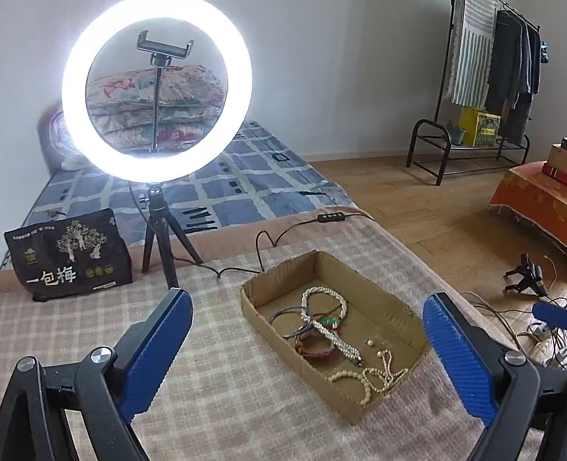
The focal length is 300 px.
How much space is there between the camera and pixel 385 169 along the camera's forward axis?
6.357ft

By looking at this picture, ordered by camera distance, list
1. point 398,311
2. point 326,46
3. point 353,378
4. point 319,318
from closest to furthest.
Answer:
point 353,378
point 398,311
point 319,318
point 326,46

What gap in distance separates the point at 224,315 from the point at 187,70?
0.952 meters

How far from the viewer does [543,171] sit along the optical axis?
1315 mm

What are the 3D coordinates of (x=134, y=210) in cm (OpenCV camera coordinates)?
(-40.2, -4.7, 73.7)

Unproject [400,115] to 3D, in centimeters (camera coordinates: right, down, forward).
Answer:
(86.8, -85.5, 200.6)

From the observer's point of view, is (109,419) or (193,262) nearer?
(109,419)

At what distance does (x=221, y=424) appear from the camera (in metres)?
0.313

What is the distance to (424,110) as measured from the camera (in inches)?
81.07

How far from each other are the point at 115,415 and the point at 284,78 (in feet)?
5.846

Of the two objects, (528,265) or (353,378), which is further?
(528,265)

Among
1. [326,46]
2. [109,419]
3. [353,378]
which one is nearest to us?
[109,419]

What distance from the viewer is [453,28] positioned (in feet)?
4.394

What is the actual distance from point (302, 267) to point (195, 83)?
83.7 centimetres

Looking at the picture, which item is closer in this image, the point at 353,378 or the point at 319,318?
the point at 353,378

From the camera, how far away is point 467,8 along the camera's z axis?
1.251 m

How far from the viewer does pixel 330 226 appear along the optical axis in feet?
2.292

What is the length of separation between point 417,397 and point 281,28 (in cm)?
173.0

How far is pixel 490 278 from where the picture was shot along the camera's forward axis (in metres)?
1.021

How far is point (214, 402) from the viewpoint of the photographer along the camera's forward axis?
1.111 ft

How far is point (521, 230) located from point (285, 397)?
5.553 feet

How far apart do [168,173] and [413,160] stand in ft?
6.817

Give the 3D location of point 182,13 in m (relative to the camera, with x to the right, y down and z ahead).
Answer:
(-0.125, -0.250, 0.272)
